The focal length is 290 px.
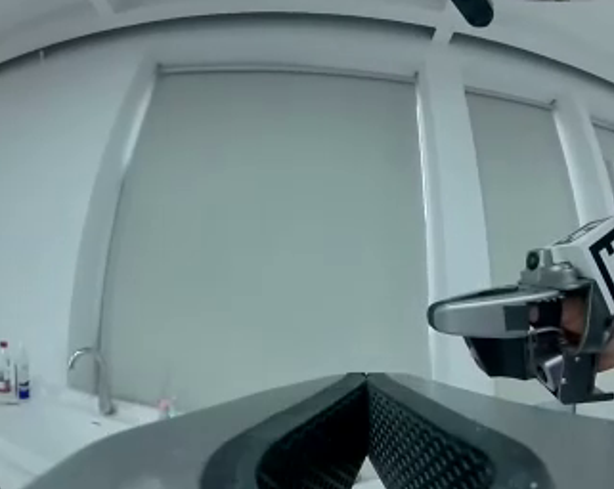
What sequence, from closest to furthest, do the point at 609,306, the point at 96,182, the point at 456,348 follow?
the point at 609,306
the point at 456,348
the point at 96,182

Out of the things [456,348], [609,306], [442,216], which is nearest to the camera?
[609,306]

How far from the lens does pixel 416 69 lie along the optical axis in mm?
1391

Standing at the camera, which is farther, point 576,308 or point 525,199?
point 525,199

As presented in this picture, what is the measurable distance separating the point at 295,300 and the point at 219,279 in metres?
0.35

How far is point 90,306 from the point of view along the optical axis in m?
1.22

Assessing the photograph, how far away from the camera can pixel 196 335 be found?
1213 mm

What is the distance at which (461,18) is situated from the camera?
110.9 cm

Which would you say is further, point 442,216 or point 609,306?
point 442,216

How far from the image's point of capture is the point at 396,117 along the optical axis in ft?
4.57

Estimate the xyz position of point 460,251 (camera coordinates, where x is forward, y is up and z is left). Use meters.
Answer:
(1.065, -0.030, -0.616)

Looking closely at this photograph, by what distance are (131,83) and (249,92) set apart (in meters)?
0.65

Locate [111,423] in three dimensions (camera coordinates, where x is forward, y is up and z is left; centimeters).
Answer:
(87.9, -63.2, 71.9)

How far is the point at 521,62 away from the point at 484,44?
24.5cm

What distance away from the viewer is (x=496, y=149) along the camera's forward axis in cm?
131.8

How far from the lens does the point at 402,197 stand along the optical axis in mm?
1291

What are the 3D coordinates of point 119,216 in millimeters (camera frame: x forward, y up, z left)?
(1364, 133, 941)

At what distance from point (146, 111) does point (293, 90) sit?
842 millimetres

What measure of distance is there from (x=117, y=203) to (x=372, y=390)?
1637mm

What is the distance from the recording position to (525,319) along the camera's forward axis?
0.18 m

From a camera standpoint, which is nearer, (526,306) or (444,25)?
(526,306)

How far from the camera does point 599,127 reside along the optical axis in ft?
4.51

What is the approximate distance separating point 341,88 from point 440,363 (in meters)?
1.45
